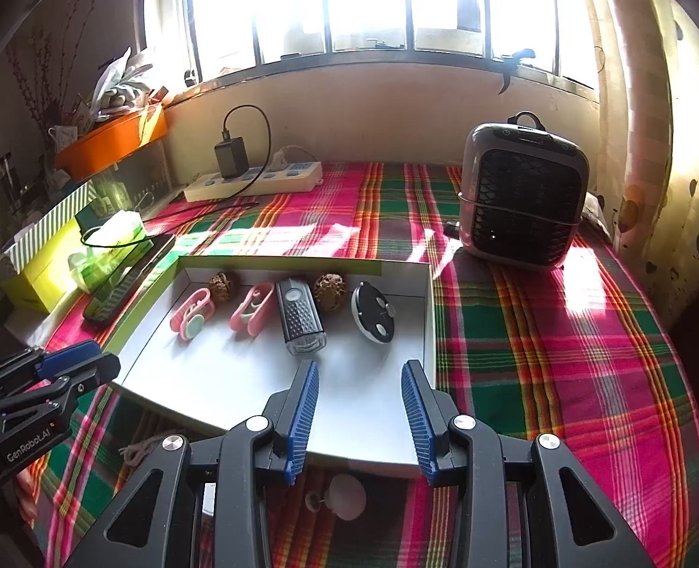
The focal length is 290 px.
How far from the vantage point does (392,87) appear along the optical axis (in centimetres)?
41.0

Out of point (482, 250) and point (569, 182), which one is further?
point (482, 250)

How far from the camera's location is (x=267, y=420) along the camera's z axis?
7.7cm

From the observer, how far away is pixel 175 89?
428 mm

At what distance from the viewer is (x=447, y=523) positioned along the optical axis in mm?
107

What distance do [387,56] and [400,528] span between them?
0.583 meters

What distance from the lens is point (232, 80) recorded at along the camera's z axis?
0.430 meters

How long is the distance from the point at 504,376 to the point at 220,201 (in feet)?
1.536

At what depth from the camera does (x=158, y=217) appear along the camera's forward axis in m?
0.440

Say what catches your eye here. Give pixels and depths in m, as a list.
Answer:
- pink clip (193, 311): 0.217 m
- pale rounded knob (346, 496): 0.111 m
- round black-and-white gadget (372, 313): 0.193 m
- walnut (223, 285): 0.233 m
- black remote (299, 316): 0.196 m

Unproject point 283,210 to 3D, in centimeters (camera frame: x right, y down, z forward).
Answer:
(-8.9, -10.0, 37.5)

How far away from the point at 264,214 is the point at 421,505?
1.188 feet

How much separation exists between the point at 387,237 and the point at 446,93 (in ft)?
1.042

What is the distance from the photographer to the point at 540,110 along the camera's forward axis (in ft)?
1.201

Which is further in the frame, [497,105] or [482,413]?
[497,105]

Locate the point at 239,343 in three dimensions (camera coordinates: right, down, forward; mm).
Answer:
(-86, 46, 212)

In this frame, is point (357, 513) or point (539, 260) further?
point (539, 260)

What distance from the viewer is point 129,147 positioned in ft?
1.222
